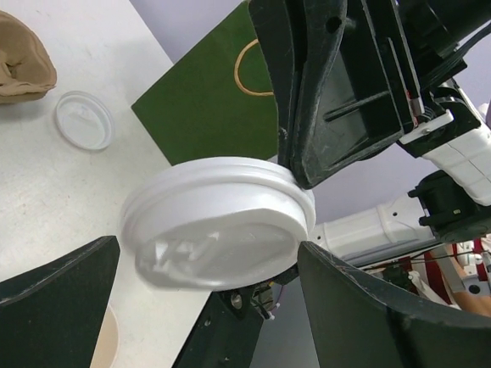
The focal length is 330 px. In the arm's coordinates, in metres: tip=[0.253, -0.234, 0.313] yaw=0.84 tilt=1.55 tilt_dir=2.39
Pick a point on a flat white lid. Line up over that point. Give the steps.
Flat white lid: pixel (220, 212)
Where the gripper would land: (206, 245)
Error right in the picture ≈ -0.019 m, after correcting for the viewing angle (in raw pixels, the point is right of the landing spot)
Error up in the picture ≈ -0.005 m, after correcting for the viewing angle (in raw pixels, the point is above the landing spot)
Picture right, in the arm's axes = (cos(yaw), sin(yaw)) = (cos(0.84), sin(0.84)) = (0.667, 0.745)
Picture up, in the arm's axes = (-sin(yaw), cos(yaw)) = (-0.745, 0.667)
Move = error right × picture right + error up × picture up = -0.019 × (0.667, 0.745) + (-0.005) × (-0.745, 0.667) = (-0.009, -0.017) m
New position = tip + move = (0.253, -0.234) + (-0.009, -0.017) = (0.244, -0.251) m
Length of the move = √((-0.009)² + (-0.017)²) = 0.019 m
Lined up already (within 0.02 m)? 0.019 < 0.02, so yes
